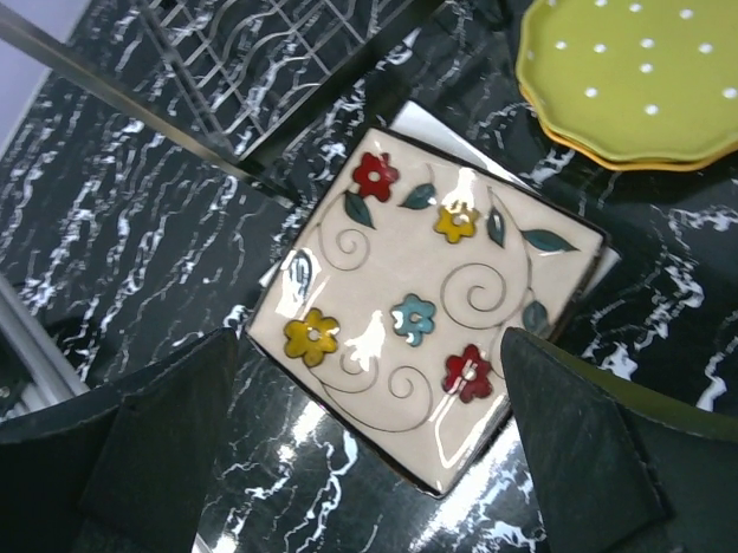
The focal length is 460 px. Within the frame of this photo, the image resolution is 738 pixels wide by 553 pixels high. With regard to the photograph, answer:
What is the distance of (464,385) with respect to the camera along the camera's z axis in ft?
1.047

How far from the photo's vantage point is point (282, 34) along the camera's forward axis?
1.696ft

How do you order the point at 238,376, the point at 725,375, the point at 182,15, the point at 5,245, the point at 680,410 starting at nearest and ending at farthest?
the point at 680,410, the point at 725,375, the point at 238,376, the point at 182,15, the point at 5,245

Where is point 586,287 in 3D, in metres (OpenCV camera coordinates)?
(0.143, 0.007, 0.303)

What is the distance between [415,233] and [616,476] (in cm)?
28.9

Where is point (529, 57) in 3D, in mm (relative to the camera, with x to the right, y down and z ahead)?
(124, -170, 356)

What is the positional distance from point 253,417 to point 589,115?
0.388 metres

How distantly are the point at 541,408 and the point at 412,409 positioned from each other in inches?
8.93

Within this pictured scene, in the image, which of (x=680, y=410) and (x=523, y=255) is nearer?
(x=680, y=410)

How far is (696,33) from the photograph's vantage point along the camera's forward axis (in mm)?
322

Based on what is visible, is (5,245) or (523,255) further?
(5,245)

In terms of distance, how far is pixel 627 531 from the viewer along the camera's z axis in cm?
7.6

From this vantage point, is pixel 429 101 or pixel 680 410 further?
pixel 429 101

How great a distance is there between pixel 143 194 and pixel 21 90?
0.364 m

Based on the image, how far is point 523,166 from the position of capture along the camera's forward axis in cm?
38.2

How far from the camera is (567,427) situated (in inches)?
3.91

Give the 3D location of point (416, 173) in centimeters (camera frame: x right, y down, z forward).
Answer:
(3.8, -8.1, 36.5)

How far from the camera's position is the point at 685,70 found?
31.9 centimetres

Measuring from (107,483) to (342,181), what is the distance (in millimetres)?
330

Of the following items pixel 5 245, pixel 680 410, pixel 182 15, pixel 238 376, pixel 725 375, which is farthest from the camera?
pixel 5 245

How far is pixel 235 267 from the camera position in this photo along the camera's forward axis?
48.5 centimetres

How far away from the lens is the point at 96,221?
0.591m

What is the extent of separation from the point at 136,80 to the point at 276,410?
47.4cm
